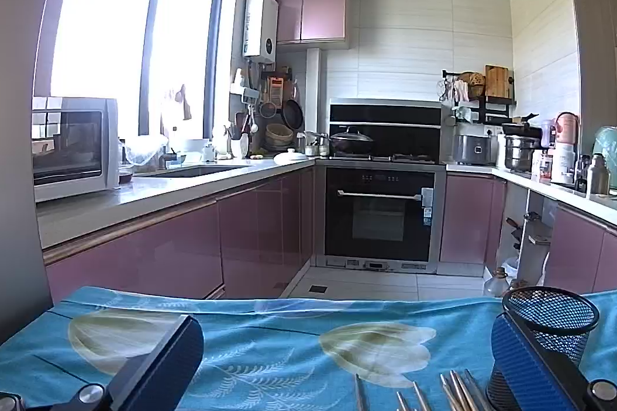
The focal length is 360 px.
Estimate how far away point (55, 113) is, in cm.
62.3
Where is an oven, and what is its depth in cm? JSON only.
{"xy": [381, 218], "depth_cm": 257.2}
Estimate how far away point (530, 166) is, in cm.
205.1
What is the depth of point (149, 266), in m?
0.807
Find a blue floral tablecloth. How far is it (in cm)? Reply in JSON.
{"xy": [255, 399], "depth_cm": 28.4}
